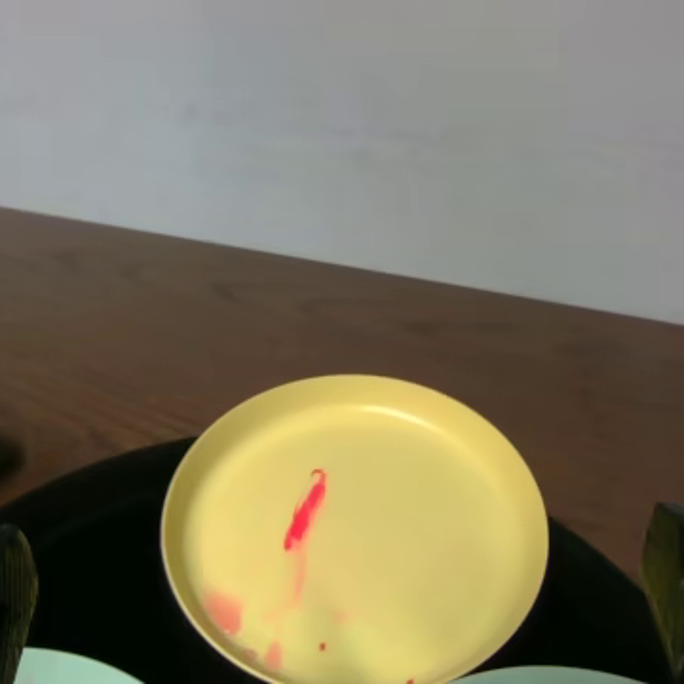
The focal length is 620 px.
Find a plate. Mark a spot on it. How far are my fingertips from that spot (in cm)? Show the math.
Where the fingertips would meet: pixel (318, 565), depth ≈ 9.5 cm
Plate: pixel (356, 523), depth ≈ 31.4 cm
Ahead = object depth - fingertip depth = 31.4 - 9.5 = 21.9 cm
Right of the fingertips ≈ 1.9 cm
Down from the fingertips ≈ 5.9 cm
Straight-line distance = √(ahead² + right² + down²) = √(21.9² + 1.9² + 5.9²) = 22.8 cm
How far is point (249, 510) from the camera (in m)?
0.317
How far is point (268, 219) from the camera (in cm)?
66.0
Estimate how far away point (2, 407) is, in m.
0.421
